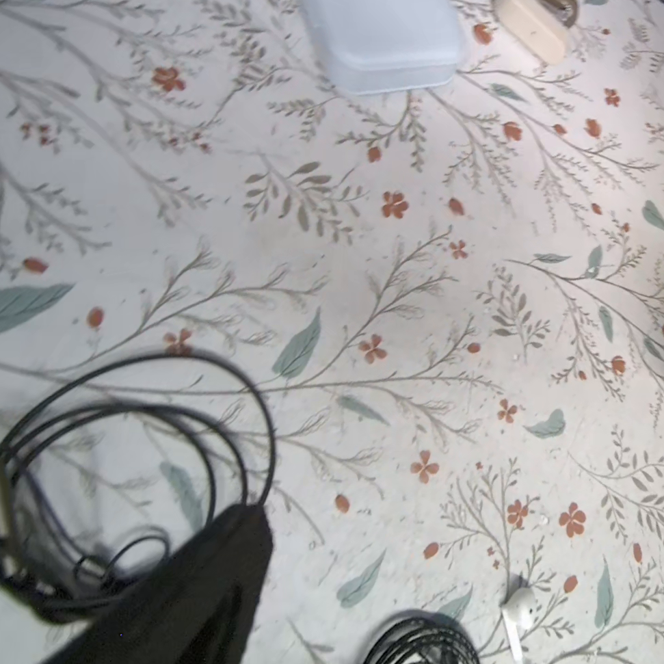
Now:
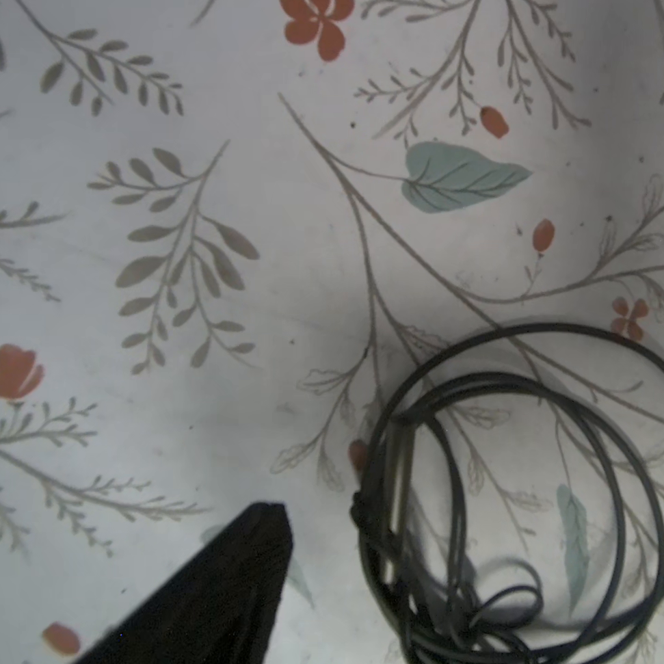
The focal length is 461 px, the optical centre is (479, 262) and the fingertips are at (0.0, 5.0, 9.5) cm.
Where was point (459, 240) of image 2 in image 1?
[27, 342]
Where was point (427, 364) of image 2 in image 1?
[17, 427]
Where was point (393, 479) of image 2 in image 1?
[7, 515]
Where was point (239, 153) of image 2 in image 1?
out of view
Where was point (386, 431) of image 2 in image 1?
out of view
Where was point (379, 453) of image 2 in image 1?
out of view
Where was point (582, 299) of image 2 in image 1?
[139, 343]
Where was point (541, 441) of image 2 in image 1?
[134, 441]
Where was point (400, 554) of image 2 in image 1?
[25, 557]
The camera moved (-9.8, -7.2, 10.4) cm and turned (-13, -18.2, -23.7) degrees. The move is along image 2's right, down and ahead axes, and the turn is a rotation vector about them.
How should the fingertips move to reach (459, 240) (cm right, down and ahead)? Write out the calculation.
Match in image 1: (27, 342)
Lens distortion: small
Corrected for the turn = (27, 342) rotated by (13, 18.2, 23.7) degrees = (266, 106)
Shift in x = 266 - 459 = -193 px
Pixels from centre = 266 - 479 = -213 px
Depth = (focal length * move right - pixels from centre * move ahead) / shift = (461 * (-9.8) - (-213) * 10.4) / (-193) = (-4517.8 - (-2215.2)) / (-193) = -2302.6 / (-193) = 11.9 cm
Right of the camera = (x - centre x) * depth / focal length = (459 - 479) * 11.9 / 461 = -0.5 cm
Down from the camera = (y - centre y) * depth / focal length = (240 - 262) * 11.9 / 461 = -0.6 cm
Offset = (right, down, depth) - fingertips = (-0.5, -0.6, 11.9) - (0.0, 5.0, 9.5) = (-0.5, -5.6, 2.4) cm
Would closing now pinch that exact spot? no
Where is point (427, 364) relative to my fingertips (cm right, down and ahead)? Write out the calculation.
Match in image 1: (17, 427)
Lens distortion: small
Corrected for the turn = (17, 427) rotated by (13, 18.2, 23.7) degrees = (245, 169)
Shift in y = 169 - 364 = -195 px
Pixels from centre = 169 - 262 = -93 px
Depth = (focal length * move down - pixels from centre * move ahead) / shift = (461 * (-7.2) - (-93) * 10.4) / (-195) = (-3319.2 - (-967.2)) / (-195) = -2352 / (-195) = 12.1 cm
Right of the camera ≈ -1.4 cm
Down from the camera ≈ 2.5 cm
Offset = (right, down, depth) - fingertips = (-1.4, 2.5, 12.1) - (0.0, 5.0, 9.5) = (-1.4, -2.5, 2.6) cm
Would closing now pinch that exact spot? no
